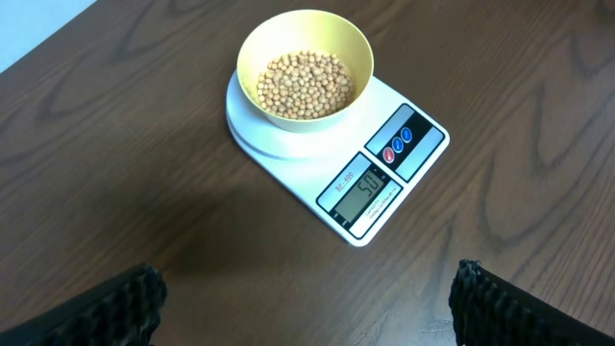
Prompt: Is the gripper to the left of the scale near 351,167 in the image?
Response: Yep.

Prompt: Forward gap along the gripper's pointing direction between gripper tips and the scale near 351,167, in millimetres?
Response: 201 millimetres.

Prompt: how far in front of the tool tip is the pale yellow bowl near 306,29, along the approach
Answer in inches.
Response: 10.3 inches.

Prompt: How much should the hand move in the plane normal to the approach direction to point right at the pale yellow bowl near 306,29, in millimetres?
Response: 4 millimetres left, then 64 millimetres up.

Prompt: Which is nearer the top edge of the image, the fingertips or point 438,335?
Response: The fingertips.

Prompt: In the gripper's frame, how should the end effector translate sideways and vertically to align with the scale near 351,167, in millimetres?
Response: 40 millimetres right, then 55 millimetres down.

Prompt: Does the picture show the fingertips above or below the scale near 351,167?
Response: Below.

